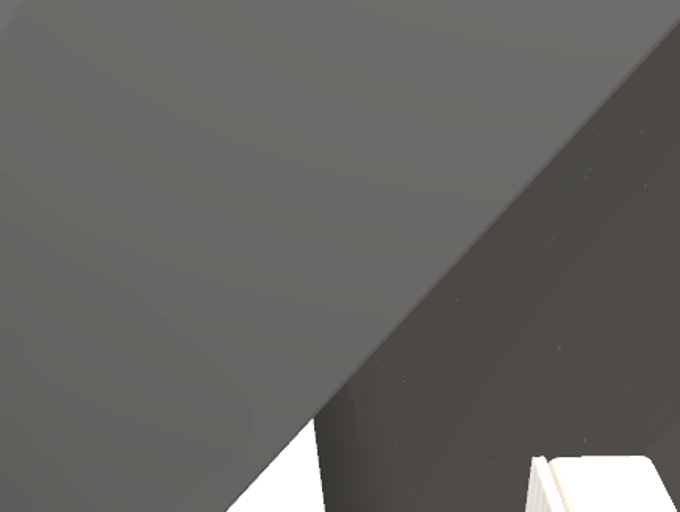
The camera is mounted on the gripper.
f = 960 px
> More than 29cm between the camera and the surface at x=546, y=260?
yes
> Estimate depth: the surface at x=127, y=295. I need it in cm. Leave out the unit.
22.6
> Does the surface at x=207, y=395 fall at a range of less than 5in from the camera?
no
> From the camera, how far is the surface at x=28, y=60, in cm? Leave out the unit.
19.8
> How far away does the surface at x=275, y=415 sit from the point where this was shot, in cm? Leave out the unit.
24.7
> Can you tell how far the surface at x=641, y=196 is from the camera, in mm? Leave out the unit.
477
